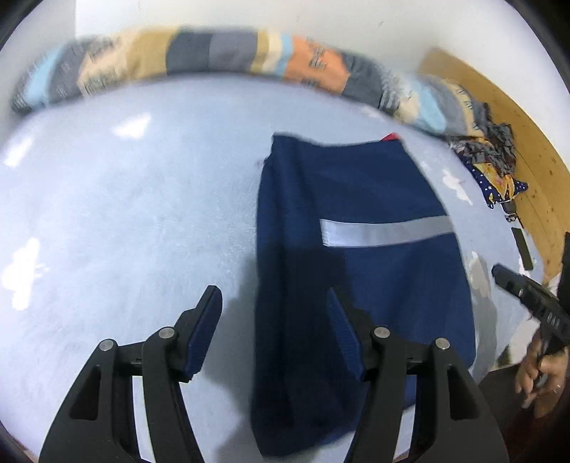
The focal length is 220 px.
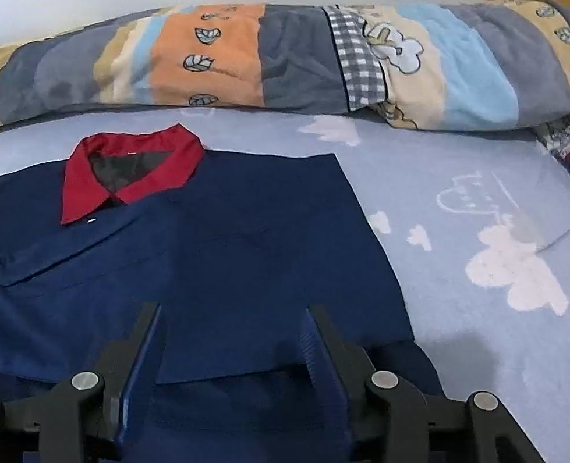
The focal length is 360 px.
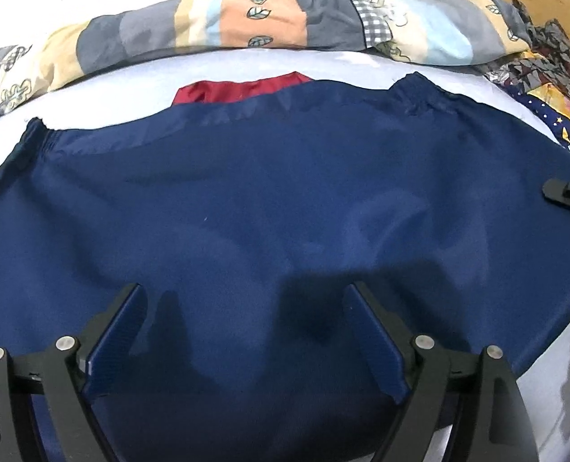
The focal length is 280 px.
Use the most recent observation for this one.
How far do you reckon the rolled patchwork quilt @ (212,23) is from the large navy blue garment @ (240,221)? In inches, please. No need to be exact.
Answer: The distance is about 18 in.
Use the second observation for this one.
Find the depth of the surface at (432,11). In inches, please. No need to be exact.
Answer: 24 in, roughly.
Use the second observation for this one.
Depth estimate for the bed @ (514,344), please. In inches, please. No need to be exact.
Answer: 10 in or so.
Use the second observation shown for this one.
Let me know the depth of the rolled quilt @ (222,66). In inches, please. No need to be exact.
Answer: About 18 in.
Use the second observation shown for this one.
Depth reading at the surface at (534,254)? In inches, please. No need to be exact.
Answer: 12 in from the camera.
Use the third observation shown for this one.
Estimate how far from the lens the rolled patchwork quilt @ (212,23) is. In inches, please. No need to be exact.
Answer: Estimated at 16 in.
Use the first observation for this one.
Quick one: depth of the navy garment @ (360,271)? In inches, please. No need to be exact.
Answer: 7 in.
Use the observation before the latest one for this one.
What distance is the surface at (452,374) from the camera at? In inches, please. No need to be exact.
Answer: 9 in.
